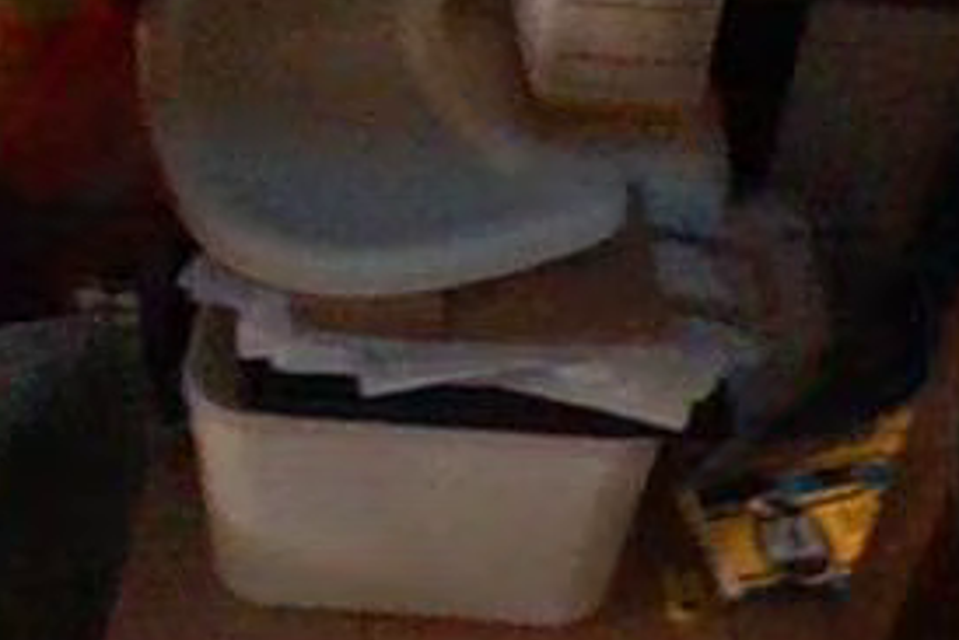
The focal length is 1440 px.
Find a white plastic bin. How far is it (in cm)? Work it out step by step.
Pixel: (355, 515)
Edge pixels: (198, 444), (614, 567)
Size in pixels = √((614 - 198)² + (567 - 444)²) = 434 px
True size ≈ 28.8 cm
Distance from the camera = focal length · true size / size in pixels = 1440 · 28.8 / 434 = 95.6 cm
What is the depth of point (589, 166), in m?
0.946
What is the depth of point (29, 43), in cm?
99.1
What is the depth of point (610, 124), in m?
0.992
